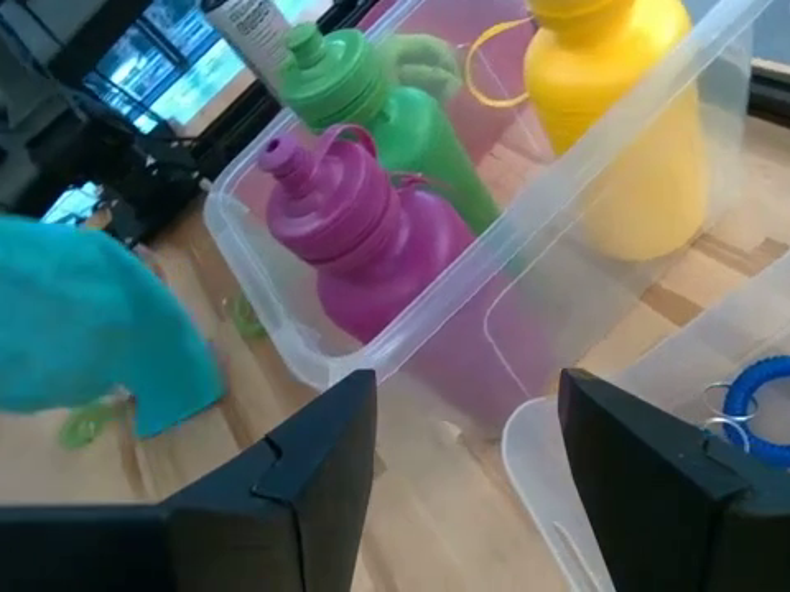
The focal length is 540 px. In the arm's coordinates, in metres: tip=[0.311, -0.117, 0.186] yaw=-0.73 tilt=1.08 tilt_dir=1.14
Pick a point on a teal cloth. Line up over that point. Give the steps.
Teal cloth: at (79, 314)
Where the gripper would land: (653, 556)
Gap right in the image ≈ -0.312 m
Gap up in the image ≈ 0.157 m
Image right, in the arm's axes = (cos(yaw), sin(yaw)) = (cos(-0.73), sin(-0.73)) = (0.745, -0.667)
Image up, in the arm's axes = (-sin(yaw), cos(yaw)) = (0.667, 0.745)
Move = gap right * image right + gap up * image up = -0.312 * (0.745, -0.667) + 0.157 * (0.667, 0.745) = (-0.128, 0.325) m
New position = tip + move = (0.311, -0.117) + (-0.128, 0.325) = (0.183, 0.208) m
Distance to move = sqrt((-0.128)^2 + 0.325^2) = 0.349 m
Lined up to begin with (within 0.02 m)? 0.349 >= 0.02, so no
